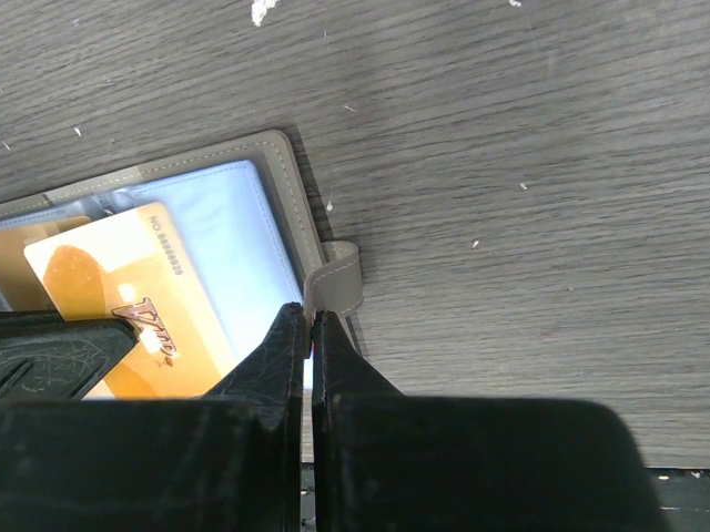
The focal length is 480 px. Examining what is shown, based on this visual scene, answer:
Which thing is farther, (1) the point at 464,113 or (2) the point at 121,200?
(2) the point at 121,200

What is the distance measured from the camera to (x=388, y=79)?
5.49 inches

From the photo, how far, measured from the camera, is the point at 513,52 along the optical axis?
0.429 feet

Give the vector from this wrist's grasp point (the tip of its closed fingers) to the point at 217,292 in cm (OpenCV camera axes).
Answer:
(-3.9, -0.7, 3.2)

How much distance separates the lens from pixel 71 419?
3.3cm

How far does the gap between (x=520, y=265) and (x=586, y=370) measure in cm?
5.0

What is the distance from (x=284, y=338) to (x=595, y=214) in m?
0.101

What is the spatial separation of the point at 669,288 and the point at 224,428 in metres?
0.162

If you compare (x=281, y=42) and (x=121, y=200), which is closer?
(x=281, y=42)

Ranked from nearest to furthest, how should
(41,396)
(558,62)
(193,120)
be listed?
(558,62), (193,120), (41,396)

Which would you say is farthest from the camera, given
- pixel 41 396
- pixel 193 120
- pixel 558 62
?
pixel 41 396

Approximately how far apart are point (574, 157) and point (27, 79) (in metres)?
0.181

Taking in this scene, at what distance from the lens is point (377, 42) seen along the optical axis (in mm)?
135

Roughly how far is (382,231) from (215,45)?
0.256 feet

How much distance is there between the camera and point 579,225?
5.94 inches

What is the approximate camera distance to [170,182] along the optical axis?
0.165 meters

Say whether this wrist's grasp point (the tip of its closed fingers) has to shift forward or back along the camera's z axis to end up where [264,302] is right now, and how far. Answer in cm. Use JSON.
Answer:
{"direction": "forward", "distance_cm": 3.1}

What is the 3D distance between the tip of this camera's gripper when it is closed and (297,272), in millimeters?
30

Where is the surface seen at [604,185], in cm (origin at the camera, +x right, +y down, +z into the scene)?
(7.2, -2.3, 14.4)

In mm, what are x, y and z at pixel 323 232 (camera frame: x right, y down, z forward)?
(-11, -12, 168)

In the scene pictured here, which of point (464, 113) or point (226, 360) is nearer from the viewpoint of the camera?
point (464, 113)

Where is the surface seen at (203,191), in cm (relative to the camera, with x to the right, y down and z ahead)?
(-5.3, -2.6, 16.3)

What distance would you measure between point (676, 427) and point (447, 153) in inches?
5.24

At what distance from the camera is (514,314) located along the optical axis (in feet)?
0.559

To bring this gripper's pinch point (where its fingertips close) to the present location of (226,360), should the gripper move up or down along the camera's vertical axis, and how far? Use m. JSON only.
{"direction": "down", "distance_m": 0.022}

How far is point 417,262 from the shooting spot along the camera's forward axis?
16.7 centimetres

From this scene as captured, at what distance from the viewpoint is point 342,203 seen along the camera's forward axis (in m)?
0.161
